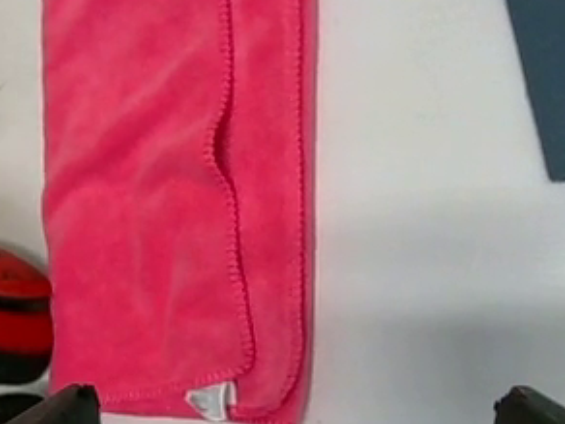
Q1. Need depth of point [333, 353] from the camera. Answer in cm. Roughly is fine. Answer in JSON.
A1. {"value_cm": 35}

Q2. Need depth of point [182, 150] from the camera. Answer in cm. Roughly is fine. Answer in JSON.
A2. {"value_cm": 37}

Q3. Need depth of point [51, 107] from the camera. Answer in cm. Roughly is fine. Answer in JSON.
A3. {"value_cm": 43}

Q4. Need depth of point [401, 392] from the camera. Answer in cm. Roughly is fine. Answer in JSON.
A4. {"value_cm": 33}

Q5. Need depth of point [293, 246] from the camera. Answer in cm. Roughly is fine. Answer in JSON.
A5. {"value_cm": 35}

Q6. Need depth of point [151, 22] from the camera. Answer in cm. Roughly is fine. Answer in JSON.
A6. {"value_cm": 39}

